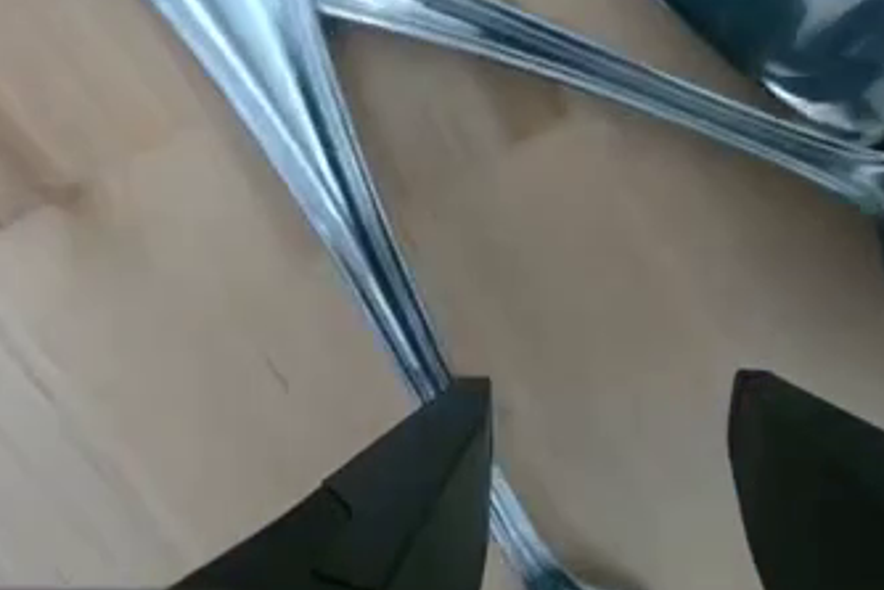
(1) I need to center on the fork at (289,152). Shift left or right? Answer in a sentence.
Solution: Relative to the gripper, the fork at (289,152) is on the left.
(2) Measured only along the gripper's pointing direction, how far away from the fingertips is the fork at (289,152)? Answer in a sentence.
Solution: Only counting the approach direction, the fork at (289,152) is forward of the fingertip plane by 1.8 centimetres.
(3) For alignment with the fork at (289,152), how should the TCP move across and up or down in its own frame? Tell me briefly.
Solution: Shift 4.2 centimetres left and 2.9 centimetres up.
